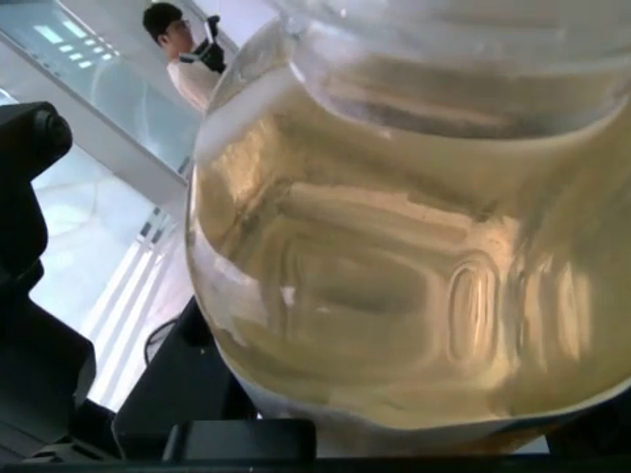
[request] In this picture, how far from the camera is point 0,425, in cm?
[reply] 20.0 cm
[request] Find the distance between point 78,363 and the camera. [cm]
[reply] 22.6 cm
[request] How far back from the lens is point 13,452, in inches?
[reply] 8.2 in
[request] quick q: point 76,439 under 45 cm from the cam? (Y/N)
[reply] Y
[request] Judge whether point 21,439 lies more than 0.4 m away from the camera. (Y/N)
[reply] N
